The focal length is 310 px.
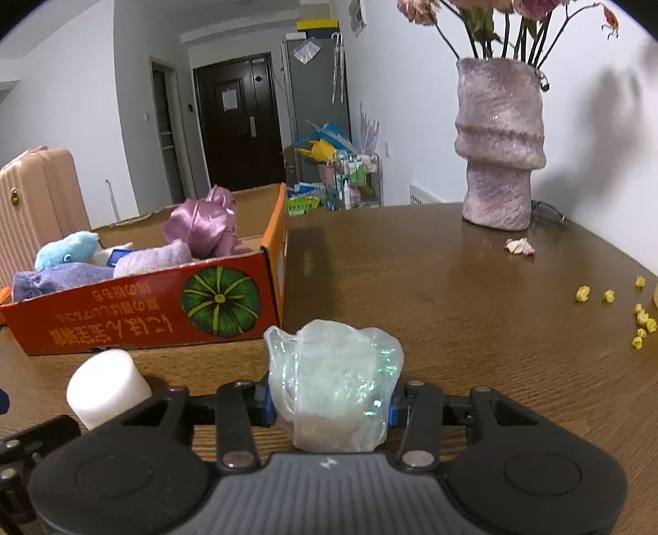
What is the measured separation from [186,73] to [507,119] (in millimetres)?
4754

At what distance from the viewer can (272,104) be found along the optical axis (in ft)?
12.614

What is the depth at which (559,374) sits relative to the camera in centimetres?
16.2

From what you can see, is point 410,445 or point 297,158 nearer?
point 410,445

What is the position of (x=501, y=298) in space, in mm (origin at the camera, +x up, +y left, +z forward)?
(-1, -154, 246)

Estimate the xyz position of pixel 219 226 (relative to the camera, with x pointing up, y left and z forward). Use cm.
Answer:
(5.8, 8.9, 23.3)

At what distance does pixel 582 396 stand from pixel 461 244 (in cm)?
24.1

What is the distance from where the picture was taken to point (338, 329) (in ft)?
0.394

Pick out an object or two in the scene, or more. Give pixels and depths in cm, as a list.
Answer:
- purple vase (500, 144): 31.0 cm

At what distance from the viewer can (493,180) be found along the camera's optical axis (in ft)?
1.157

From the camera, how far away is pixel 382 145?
1.684 meters

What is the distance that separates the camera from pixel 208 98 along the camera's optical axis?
142.90 inches

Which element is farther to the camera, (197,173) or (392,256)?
(197,173)

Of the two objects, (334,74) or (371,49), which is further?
(334,74)

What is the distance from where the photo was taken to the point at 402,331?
224mm

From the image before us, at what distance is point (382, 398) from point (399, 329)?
5.12 inches

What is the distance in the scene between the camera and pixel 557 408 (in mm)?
141

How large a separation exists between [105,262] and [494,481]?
42.8 cm
